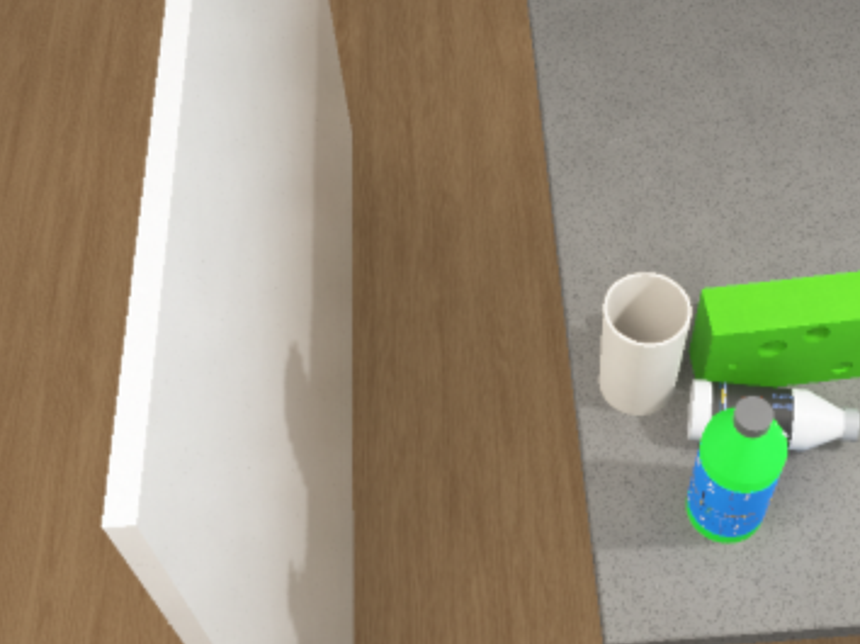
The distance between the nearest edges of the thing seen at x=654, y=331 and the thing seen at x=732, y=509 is 0.074 m.
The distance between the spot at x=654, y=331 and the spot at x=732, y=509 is 0.199 m.
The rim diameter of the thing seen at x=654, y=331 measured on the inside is 0.070 m.
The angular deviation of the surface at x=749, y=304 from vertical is 90 degrees.
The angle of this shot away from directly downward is 32 degrees.
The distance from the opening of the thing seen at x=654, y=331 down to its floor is 0.125 m.
